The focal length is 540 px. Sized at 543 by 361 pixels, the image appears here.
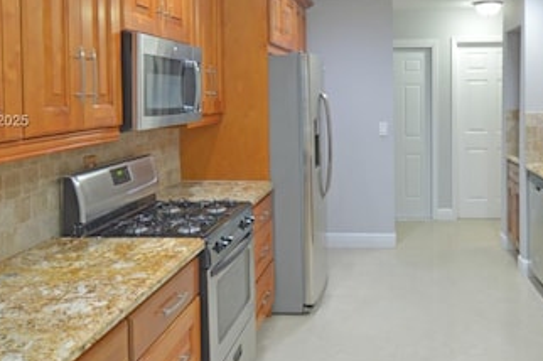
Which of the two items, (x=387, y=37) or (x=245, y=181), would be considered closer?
(x=245, y=181)

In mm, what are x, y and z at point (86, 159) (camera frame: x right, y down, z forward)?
(-859, -112, 2735)

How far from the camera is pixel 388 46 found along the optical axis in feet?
16.2

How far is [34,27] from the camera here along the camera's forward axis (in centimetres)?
179

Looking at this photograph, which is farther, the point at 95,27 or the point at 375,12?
the point at 375,12

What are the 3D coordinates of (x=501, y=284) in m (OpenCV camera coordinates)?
(1.83, 0.82, 4.15)

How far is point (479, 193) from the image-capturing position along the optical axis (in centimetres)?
617

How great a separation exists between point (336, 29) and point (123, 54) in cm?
307

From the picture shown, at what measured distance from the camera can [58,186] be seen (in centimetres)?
249

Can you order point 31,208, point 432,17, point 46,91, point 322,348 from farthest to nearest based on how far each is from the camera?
point 432,17
point 322,348
point 31,208
point 46,91

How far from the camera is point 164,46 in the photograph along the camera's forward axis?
8.58 ft

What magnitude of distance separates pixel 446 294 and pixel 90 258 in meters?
2.80

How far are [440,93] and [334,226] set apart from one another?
6.67 feet

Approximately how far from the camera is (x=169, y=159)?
3686 millimetres

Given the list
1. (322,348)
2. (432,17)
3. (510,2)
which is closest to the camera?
(322,348)

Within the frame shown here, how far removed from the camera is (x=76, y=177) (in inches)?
98.4

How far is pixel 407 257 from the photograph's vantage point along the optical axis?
16.3 feet

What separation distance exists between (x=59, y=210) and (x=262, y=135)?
1522 millimetres

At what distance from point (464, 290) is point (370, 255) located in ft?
3.77

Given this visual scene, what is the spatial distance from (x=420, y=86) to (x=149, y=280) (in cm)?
488

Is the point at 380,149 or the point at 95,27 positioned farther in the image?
the point at 380,149

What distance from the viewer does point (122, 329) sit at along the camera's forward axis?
1.73m

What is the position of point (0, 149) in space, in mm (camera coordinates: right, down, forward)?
(-765, -99, 1689)
